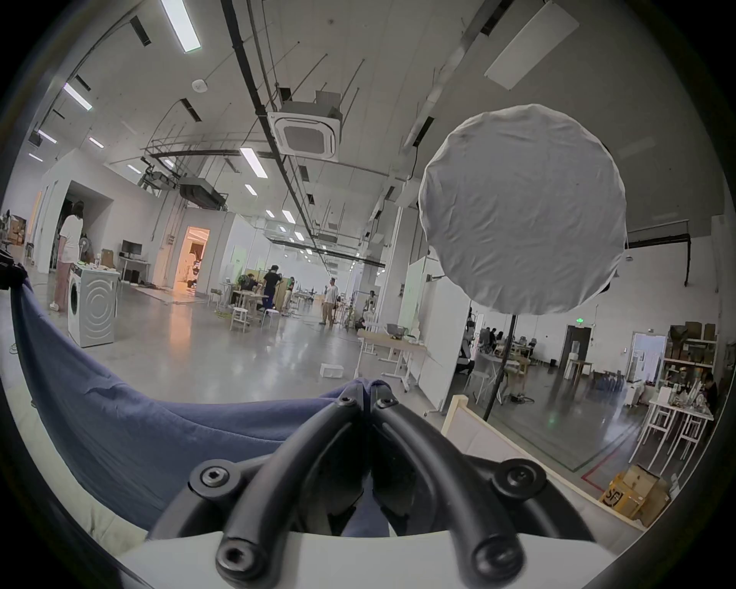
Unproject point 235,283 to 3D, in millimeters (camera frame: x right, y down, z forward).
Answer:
(-4454, -389, 6440)

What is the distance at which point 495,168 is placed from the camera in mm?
563

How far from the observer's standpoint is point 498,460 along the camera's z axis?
1.499 feet

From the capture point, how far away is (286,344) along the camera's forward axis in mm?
3970

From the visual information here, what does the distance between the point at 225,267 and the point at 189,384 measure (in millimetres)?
5348

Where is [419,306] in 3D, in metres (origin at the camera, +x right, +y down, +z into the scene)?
(0.954, 0.212, 3.974)

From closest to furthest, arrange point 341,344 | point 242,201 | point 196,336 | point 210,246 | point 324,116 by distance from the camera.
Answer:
point 324,116, point 196,336, point 341,344, point 210,246, point 242,201

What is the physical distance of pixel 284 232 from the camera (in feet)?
23.596

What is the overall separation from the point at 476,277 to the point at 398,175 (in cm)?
522.5

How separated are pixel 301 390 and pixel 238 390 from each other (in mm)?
741

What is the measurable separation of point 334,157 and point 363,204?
13.811 ft

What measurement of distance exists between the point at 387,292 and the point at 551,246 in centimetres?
517.0

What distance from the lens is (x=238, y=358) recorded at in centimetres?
266.5

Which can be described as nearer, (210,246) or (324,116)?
(324,116)

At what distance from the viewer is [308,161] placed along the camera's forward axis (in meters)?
5.623

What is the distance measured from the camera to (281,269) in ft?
22.281

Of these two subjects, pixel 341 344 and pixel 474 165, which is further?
pixel 341 344

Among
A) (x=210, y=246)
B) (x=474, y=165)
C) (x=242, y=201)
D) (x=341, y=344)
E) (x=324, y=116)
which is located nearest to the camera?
(x=474, y=165)

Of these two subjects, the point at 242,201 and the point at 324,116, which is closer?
the point at 324,116

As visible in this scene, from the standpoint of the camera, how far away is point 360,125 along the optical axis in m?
3.875

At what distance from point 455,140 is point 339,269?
22.024ft

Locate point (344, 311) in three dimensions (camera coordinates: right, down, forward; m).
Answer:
(-0.763, 0.536, 6.908)

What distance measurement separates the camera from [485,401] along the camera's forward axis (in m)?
2.874
